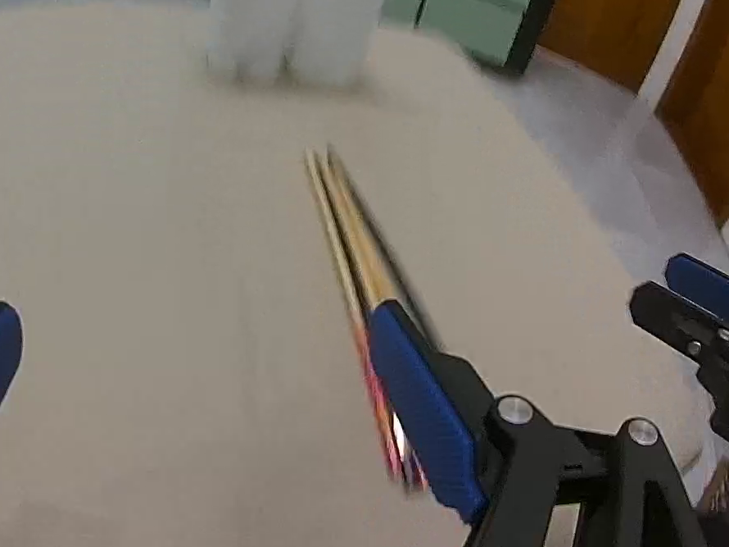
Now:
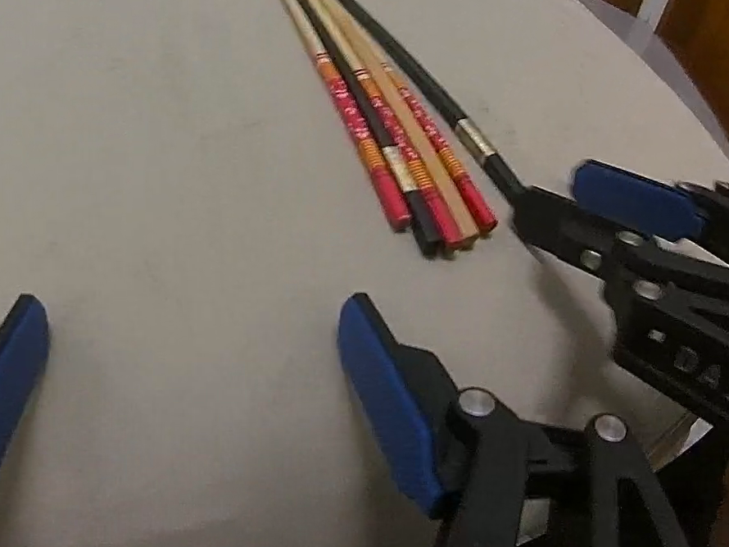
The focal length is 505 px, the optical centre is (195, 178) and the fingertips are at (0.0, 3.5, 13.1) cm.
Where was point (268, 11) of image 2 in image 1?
[309, 234]
